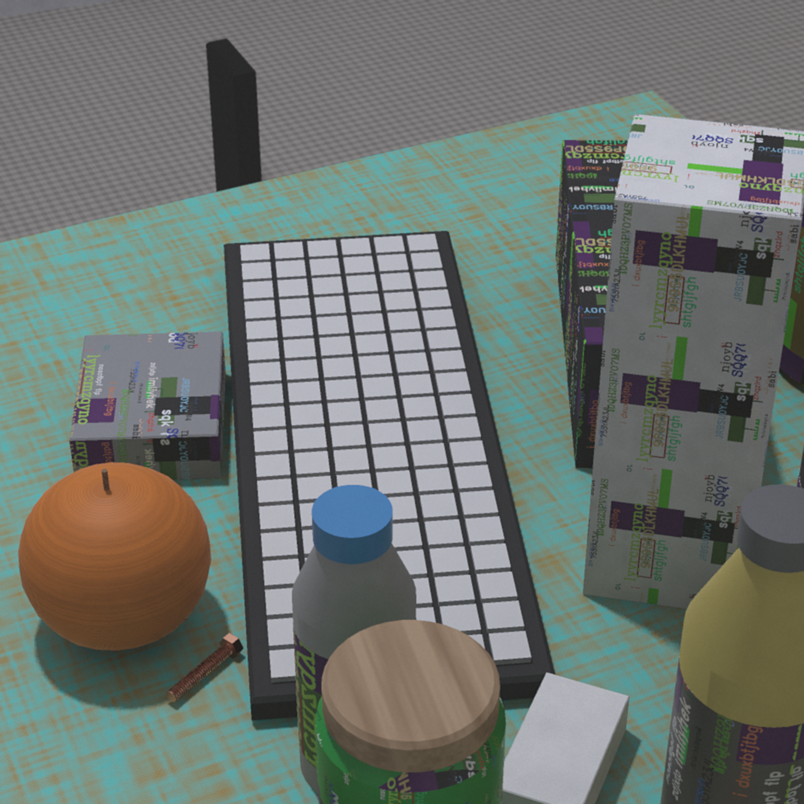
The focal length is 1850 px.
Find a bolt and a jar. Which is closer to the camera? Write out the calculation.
Bolt: at (206, 666), depth ≈ 79.8 cm
Jar: at (410, 719), depth ≈ 61.6 cm
Comparison: 61.6 < 79.8
Closer: jar
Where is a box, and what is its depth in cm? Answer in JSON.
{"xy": [689, 350], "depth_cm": 75.0}
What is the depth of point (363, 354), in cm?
96.4
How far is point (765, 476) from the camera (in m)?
0.910
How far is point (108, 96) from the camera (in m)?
2.870
